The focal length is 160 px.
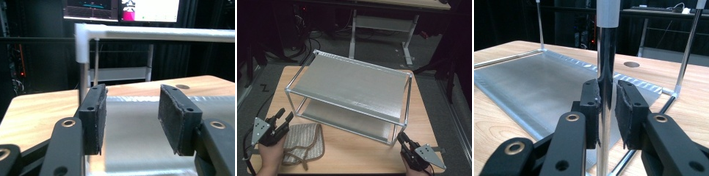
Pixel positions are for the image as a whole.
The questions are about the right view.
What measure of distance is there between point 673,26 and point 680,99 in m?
1.596

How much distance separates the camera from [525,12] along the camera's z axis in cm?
143.8

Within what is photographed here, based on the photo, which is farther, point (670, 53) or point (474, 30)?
point (670, 53)

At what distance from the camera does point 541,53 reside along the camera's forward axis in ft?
1.920

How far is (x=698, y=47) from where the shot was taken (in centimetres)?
162.8

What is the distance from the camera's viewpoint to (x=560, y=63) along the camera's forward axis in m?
0.495

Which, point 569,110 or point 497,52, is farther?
point 497,52

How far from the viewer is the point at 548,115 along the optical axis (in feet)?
0.910

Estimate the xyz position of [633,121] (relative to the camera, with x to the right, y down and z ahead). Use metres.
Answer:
(0.020, 0.016, 0.076)

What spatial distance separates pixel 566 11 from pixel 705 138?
4.362 ft

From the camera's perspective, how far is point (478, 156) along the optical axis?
8.08 inches

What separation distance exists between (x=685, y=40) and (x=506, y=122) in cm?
187.8

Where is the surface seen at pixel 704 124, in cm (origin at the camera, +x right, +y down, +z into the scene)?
(19.0, 6.1, 26.3)

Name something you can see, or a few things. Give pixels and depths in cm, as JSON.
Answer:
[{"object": "upright chrome leg", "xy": [606, 47], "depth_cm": 8.5}]

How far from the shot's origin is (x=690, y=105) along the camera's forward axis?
308mm

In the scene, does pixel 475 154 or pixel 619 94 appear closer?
pixel 619 94

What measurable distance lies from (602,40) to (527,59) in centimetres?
50.1

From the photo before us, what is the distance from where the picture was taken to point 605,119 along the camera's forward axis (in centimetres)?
9.9
